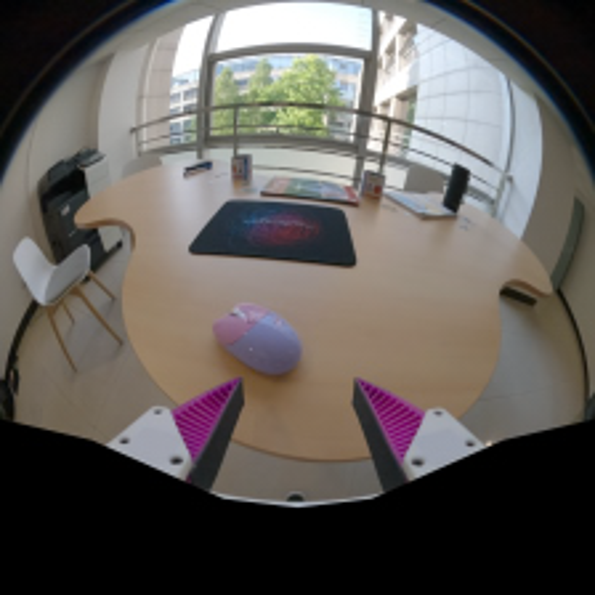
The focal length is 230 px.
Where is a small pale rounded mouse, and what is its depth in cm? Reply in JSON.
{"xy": [258, 338], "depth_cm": 21.7}
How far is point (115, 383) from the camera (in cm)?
85.2
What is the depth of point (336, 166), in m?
1.81
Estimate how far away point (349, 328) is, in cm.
28.1
